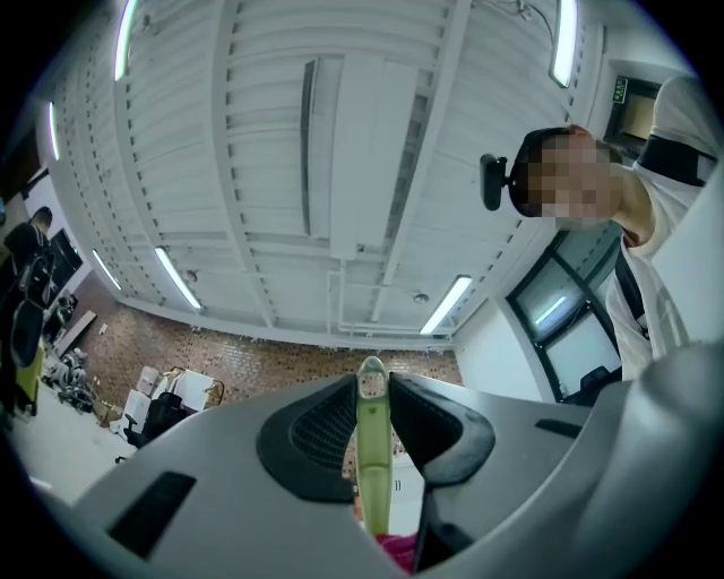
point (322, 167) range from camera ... 110 cm
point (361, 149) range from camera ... 101 cm
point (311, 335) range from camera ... 288 cm
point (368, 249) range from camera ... 201 cm
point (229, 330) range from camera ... 258 cm
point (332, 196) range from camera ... 123 cm
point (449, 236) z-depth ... 188 cm
